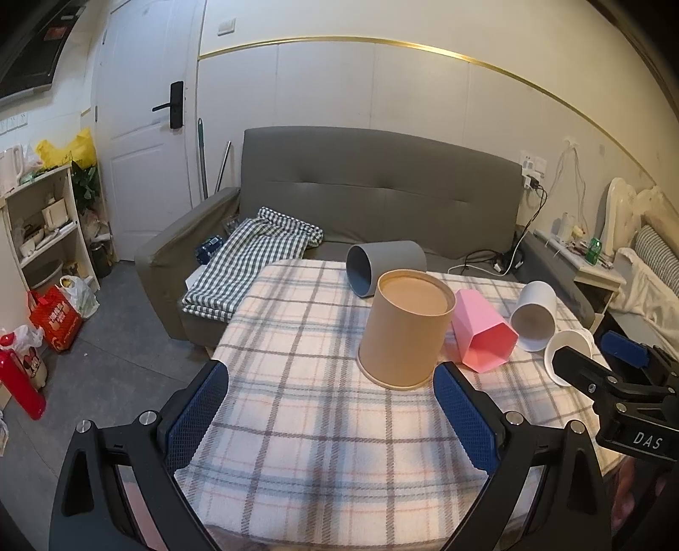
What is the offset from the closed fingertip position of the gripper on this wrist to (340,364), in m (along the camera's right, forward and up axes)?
(0.011, 0.126, -0.040)

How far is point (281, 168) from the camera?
91.6 centimetres

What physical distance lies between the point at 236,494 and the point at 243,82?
50.13 inches

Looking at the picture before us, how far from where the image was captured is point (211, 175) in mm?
1060

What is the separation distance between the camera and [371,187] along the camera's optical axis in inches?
35.49

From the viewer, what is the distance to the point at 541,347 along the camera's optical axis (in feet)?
0.836

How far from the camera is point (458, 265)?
0.890 m

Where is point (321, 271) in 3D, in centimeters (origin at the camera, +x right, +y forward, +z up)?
(-1.3, 40.8, 2.9)

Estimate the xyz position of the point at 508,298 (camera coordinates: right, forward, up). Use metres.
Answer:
(0.308, 0.375, -0.014)

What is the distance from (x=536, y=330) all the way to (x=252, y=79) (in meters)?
1.248

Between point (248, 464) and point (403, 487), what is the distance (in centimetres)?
12.0

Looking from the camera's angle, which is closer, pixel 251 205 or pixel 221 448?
pixel 221 448

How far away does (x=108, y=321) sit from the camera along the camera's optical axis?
960 millimetres

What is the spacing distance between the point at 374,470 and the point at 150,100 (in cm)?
163.1

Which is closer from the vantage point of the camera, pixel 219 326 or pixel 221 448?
pixel 221 448

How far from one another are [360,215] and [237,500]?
942 millimetres

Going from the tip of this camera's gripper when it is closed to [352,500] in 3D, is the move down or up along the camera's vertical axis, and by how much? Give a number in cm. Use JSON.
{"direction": "down", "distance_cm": 11.7}

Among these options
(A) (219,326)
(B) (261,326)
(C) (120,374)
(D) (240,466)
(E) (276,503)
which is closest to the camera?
(E) (276,503)

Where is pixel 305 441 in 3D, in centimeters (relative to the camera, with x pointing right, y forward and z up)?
(-1.9, 18.4, -12.2)

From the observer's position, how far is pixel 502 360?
9.49 inches

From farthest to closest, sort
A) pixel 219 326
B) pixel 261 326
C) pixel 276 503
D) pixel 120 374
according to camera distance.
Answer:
1. pixel 120 374
2. pixel 219 326
3. pixel 261 326
4. pixel 276 503

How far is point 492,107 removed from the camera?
72.7 centimetres

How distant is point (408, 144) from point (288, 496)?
100.9 centimetres

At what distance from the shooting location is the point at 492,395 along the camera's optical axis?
0.220 m

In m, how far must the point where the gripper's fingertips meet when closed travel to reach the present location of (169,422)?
0.085

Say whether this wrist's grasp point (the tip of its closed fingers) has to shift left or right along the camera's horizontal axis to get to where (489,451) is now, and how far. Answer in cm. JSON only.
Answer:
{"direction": "right", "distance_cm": 4.7}

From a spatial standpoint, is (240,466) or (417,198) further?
(417,198)
